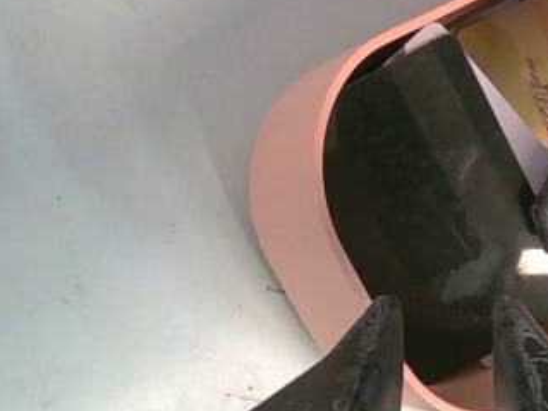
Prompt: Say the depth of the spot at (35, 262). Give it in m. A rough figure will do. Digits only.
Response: 0.17

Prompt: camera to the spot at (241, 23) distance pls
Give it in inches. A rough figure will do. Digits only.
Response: 8

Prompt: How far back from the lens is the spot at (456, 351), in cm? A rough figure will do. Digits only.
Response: 20

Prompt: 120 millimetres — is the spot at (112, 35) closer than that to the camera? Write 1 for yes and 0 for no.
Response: 0

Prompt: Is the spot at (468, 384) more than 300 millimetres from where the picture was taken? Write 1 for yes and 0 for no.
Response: 0

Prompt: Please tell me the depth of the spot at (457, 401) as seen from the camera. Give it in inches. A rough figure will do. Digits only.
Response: 7

